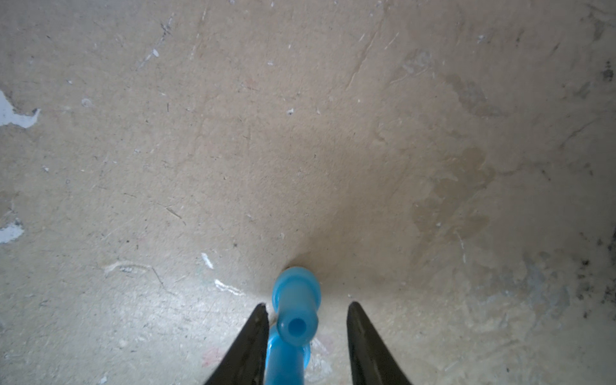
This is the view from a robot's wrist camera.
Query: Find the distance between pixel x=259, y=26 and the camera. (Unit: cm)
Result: ~12.1 cm
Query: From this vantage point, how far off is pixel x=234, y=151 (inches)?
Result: ~4.8 in
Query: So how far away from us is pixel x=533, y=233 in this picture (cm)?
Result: ~13.6 cm
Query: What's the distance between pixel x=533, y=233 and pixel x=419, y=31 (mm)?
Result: ~135 mm
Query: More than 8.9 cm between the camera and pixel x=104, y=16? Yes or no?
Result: Yes
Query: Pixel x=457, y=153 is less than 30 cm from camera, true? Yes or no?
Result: Yes
